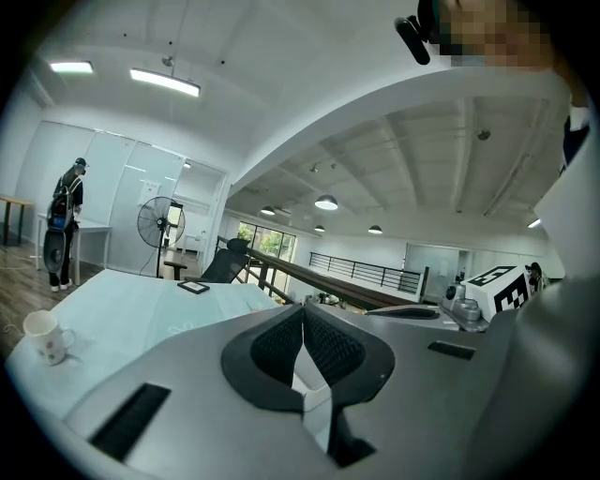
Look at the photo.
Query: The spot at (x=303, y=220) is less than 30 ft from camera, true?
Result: Yes.
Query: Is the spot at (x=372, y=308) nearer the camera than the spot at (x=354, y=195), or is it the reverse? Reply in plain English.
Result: Between the spot at (x=354, y=195) and the spot at (x=372, y=308), the nearer to the camera turns out to be the spot at (x=372, y=308).
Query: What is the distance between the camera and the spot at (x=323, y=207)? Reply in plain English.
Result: The camera's distance to the spot at (x=323, y=207) comes out to 10.4 ft.
